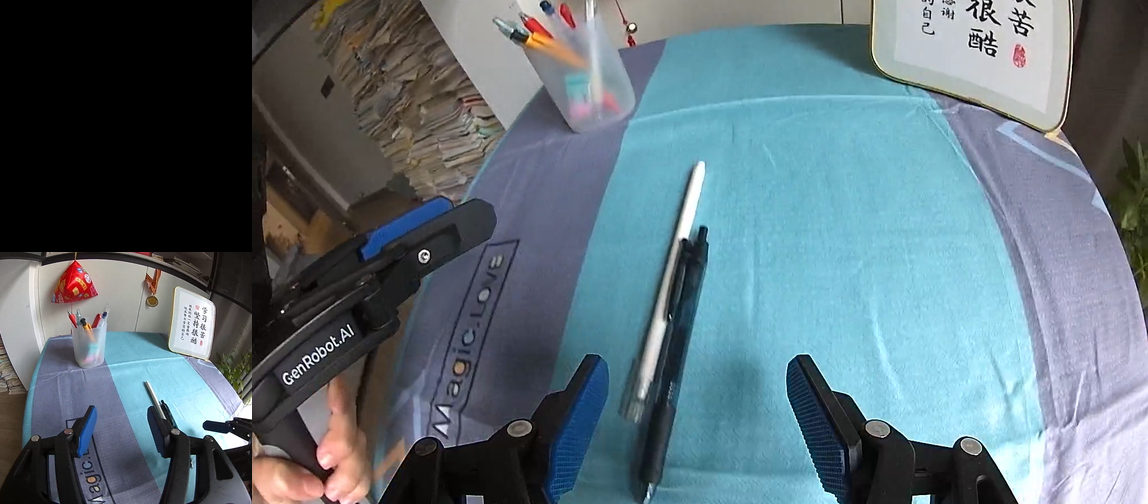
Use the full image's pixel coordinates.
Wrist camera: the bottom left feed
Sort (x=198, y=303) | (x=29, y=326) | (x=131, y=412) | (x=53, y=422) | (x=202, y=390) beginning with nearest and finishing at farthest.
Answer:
(x=53, y=422), (x=131, y=412), (x=202, y=390), (x=198, y=303), (x=29, y=326)

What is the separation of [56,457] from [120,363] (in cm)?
25.3

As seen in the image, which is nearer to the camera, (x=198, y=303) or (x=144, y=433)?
(x=144, y=433)

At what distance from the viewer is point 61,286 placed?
0.918 feet

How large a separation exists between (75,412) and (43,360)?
17.9 centimetres

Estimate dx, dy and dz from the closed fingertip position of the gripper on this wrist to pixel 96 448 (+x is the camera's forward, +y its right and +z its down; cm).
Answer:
(1.3, -3.9, 6.5)

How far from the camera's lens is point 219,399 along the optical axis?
25.1cm

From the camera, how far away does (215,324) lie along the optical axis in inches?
25.40

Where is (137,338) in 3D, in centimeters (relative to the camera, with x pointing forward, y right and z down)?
(39.7, 4.1, -13.8)

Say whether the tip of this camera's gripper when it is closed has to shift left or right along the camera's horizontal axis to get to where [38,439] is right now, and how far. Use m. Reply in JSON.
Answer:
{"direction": "left", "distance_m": 0.059}

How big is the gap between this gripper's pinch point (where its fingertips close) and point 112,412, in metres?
0.068

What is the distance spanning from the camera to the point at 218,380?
310mm

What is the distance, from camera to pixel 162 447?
6.9 cm

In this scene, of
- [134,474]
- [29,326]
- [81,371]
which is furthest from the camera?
[29,326]

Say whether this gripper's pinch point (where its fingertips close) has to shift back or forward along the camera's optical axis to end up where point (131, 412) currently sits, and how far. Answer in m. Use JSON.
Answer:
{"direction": "forward", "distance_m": 0.067}

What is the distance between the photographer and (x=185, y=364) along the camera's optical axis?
1.085ft

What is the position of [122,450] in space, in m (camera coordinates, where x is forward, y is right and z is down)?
(0.148, -0.004, 0.104)

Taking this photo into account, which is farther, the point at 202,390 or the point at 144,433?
the point at 202,390

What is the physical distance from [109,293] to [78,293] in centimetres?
19.1

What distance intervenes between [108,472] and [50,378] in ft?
0.678

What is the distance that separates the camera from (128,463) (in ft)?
0.441

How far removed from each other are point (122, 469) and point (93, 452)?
0.047 metres

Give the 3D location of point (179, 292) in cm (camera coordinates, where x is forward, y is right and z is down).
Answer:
(29.5, 18.1, -28.7)

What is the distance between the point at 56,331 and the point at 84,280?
0.316 metres

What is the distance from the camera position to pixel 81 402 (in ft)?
0.633

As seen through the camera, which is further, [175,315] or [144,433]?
[175,315]

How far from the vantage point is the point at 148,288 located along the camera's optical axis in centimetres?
48.2
